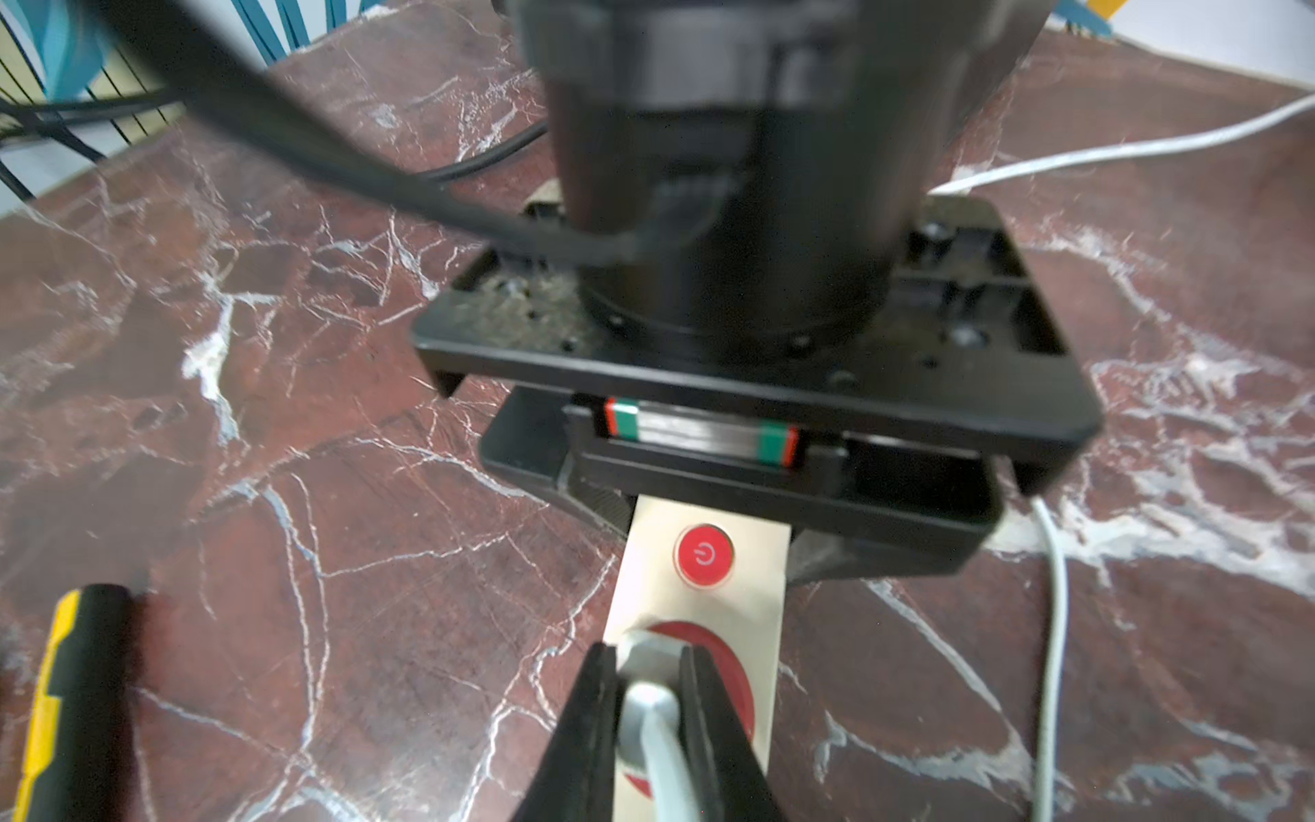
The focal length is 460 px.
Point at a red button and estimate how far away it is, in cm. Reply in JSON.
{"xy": [703, 556], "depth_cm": 13.1}
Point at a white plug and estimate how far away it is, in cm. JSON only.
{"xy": [648, 700], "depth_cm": 7.7}
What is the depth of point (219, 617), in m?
0.16
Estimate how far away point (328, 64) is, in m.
0.34
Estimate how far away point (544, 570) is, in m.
0.16
